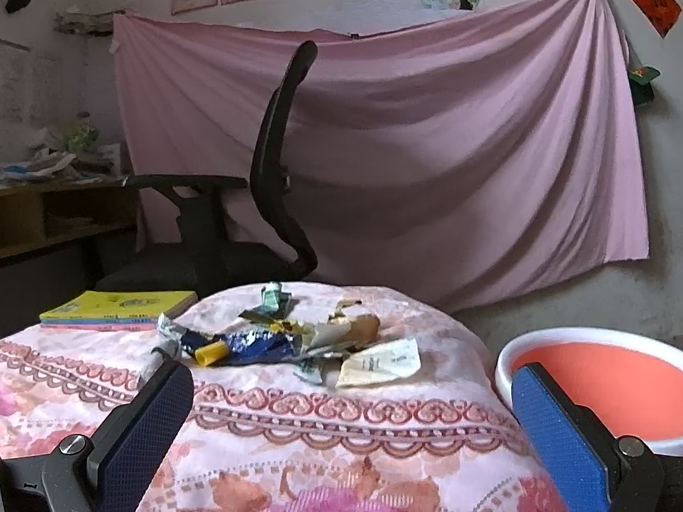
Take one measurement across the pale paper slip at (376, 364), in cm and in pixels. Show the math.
True size ≈ 6.5 cm
Edge pixels: (339, 372), (419, 356)
Size in pixels = √((419 - 339)² + (372 - 356)²) = 82 px
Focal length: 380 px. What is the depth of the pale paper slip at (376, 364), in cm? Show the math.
Depth = focal length · true size / size in pixels = 380 · 6.5 / 82 = 30.1 cm
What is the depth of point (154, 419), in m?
0.082
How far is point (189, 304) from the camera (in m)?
0.493
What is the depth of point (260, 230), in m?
1.152
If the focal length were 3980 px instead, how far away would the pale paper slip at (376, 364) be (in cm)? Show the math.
Depth = focal length · true size / size in pixels = 3980 · 6.5 / 82 = 315.5 cm
